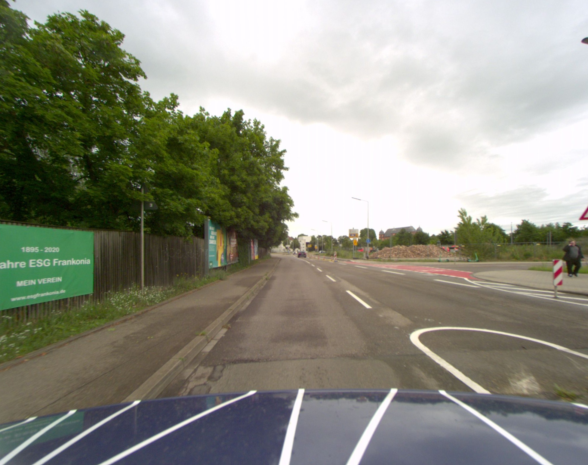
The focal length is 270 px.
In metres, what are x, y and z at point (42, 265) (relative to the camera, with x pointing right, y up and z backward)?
(-5.00, -0.66, -5.59)

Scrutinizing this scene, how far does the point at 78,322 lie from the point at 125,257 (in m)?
2.73

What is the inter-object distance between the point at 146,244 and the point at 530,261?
36.4 m

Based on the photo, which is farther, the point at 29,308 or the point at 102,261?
the point at 102,261

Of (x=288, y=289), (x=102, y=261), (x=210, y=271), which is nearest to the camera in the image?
(x=102, y=261)

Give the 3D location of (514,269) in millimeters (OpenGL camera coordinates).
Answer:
(19069, -3208, -22863)

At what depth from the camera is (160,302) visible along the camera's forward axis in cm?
749

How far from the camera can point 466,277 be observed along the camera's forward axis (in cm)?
1702

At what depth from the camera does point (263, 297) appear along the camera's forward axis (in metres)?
9.50

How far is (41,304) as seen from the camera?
18.1ft

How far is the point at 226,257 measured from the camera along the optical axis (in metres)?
17.1

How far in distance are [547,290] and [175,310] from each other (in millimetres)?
13954

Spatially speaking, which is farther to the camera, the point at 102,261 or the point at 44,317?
the point at 102,261

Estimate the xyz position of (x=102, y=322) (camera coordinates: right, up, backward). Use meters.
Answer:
(-3.87, -1.83, -5.55)

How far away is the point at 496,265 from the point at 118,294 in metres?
34.5

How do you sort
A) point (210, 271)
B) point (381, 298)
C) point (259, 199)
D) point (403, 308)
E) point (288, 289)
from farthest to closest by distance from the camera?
point (259, 199) → point (210, 271) → point (288, 289) → point (381, 298) → point (403, 308)

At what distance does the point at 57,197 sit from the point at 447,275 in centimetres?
2045

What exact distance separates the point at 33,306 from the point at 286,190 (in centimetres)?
1909

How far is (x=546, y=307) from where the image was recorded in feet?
26.2

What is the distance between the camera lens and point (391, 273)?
2071 centimetres

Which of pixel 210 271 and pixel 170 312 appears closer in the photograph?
pixel 170 312

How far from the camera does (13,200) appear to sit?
10105 millimetres

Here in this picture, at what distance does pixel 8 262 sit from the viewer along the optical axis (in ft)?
16.4
